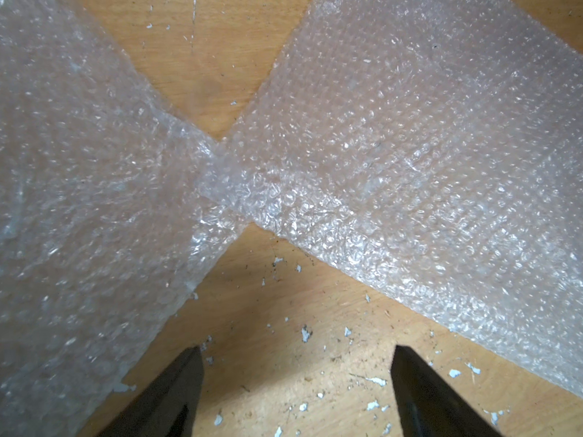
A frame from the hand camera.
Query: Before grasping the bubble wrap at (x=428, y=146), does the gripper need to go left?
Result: No.
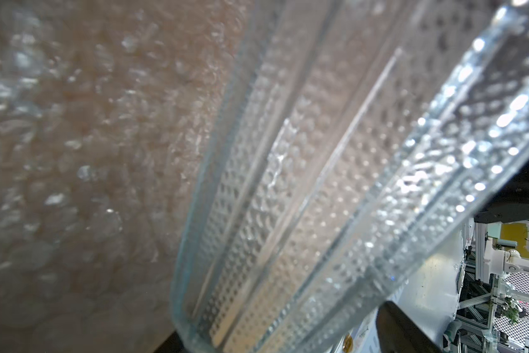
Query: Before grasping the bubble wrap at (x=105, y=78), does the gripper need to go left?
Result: Yes.
